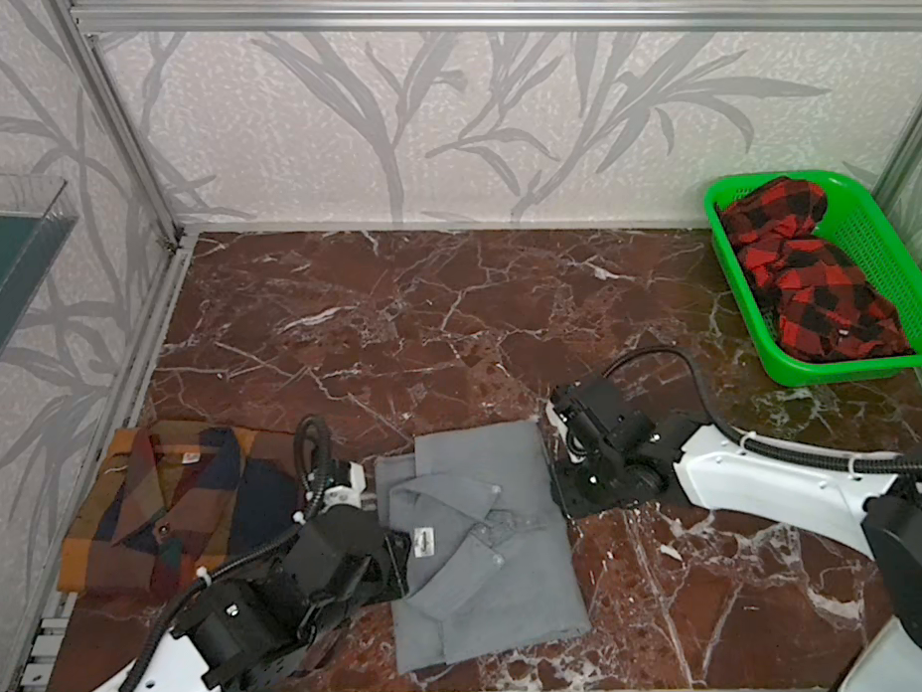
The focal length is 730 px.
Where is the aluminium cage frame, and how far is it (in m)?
(92, 18), 0.962 m
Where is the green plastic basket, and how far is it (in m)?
(852, 223), 1.182 m
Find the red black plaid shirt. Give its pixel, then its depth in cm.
(820, 305), 106.2 cm
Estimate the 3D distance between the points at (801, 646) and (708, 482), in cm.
35.6
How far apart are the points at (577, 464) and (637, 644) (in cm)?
21.6
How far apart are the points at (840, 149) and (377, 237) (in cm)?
77.2
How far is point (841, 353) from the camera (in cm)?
102.1
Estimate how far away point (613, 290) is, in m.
1.167
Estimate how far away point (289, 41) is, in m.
1.023
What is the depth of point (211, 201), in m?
1.252
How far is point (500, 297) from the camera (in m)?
1.158
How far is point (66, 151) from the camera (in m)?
1.002
